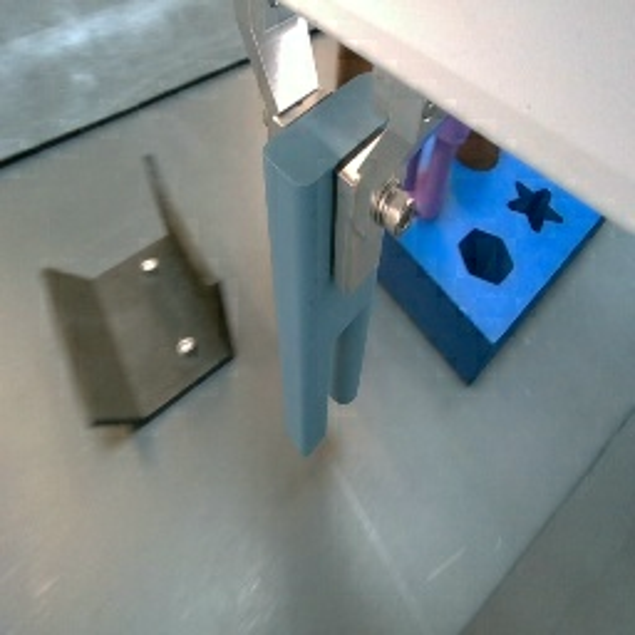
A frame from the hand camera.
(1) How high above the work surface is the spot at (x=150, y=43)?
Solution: approximately 3.6 cm
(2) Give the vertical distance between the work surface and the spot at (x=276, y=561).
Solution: approximately 0.0 cm
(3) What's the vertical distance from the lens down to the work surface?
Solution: approximately 27.8 cm
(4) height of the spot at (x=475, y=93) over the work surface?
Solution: approximately 23.7 cm
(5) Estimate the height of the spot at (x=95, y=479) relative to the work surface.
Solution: approximately 0.0 cm
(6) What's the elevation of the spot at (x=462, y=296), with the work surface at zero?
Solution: approximately 5.0 cm
